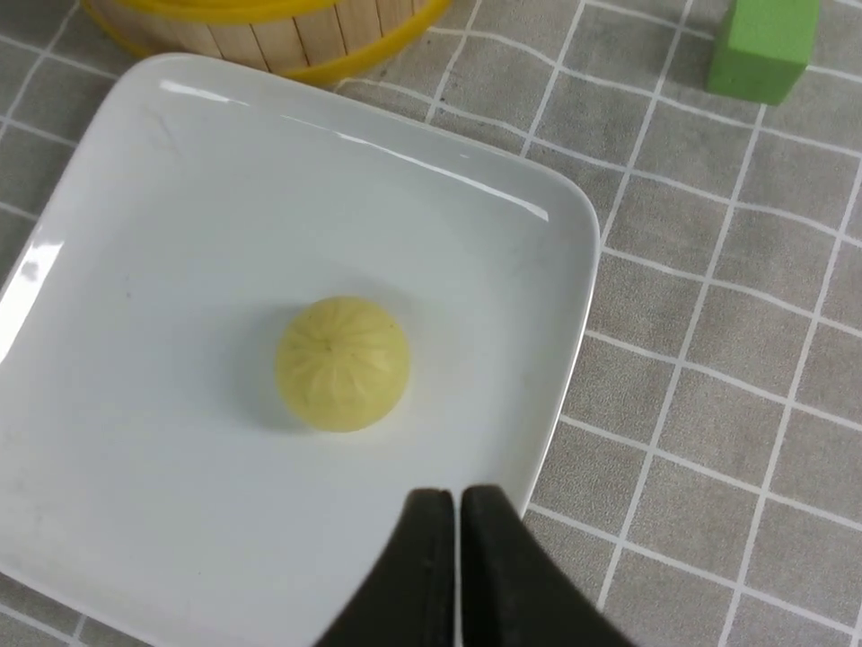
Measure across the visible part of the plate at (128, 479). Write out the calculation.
Actual size ~ 24.7 cm
Opposite edges: (9, 279), (536, 475)
Size in the image = sqrt((536 - 9)**2 + (475 - 279)**2) = 562 px
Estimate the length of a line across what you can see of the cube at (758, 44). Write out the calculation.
Actual size ~ 4.0 cm
Opposite edges: (717, 36), (809, 55)
Size in the image = sqrt((809 - 717)**2 + (55 - 36)**2) = 94 px
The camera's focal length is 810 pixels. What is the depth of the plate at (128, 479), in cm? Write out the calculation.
Depth = focal length * actual size / size in the image = 810 * 24.7 / 562 = 35.6 cm
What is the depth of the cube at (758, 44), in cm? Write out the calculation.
Depth = focal length * actual size / size in the image = 810 * 4.0 / 94 = 34.5 cm
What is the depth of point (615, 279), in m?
0.369
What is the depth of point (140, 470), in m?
0.348
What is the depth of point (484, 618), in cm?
8.8
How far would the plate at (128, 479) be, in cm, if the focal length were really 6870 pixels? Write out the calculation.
Depth = focal length * actual size / size in the image = 6870 * 24.7 / 562 = 301.9 cm
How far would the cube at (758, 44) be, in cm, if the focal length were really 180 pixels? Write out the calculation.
Depth = focal length * actual size / size in the image = 180 * 4.0 / 94 = 7.7 cm
